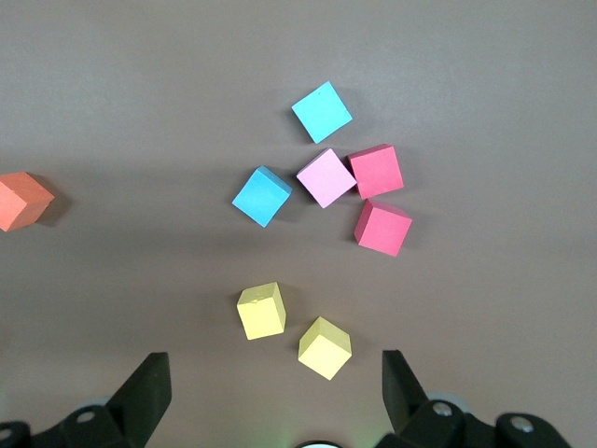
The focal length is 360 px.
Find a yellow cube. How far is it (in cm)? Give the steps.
Position in the image: (324, 347)
Endpoints: (304, 335), (345, 362)
Size in the image = √((345 − 304)² + (362 − 335)²) = 49 px
Real size ≈ 7.9 cm
Depth = focal length × real size ÷ size in the image = 360 × 7.9 ÷ 49 = 58.0 cm
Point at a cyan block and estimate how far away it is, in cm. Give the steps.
Position in the image: (264, 193)
Endpoints: (246, 183), (279, 209)
Size in the image = √((279 − 246)² + (209 − 183)²) = 42 px
Real size ≈ 5.8 cm
Depth = focal length × real size ÷ size in the image = 360 × 5.8 ÷ 42 = 49.7 cm
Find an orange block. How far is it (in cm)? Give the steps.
Position in the image: (25, 200)
Endpoints: (27, 174), (27, 225)
Size in the image = 225 − 174 = 51 px
Real size ≈ 8.1 cm
Depth = focal length × real size ÷ size in the image = 360 × 8.1 ÷ 51 = 57.2 cm
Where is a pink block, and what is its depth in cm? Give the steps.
Position in the image: (326, 177)
Endpoints: (312, 160), (340, 195)
Size in the image = √((340 − 312)² + (195 − 160)²) = 45 px
Real size ≈ 6.1 cm
Depth = focal length × real size ÷ size in the image = 360 × 6.1 ÷ 45 = 48.8 cm
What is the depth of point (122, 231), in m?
0.591
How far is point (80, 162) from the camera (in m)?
0.565
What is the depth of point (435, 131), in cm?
53.0
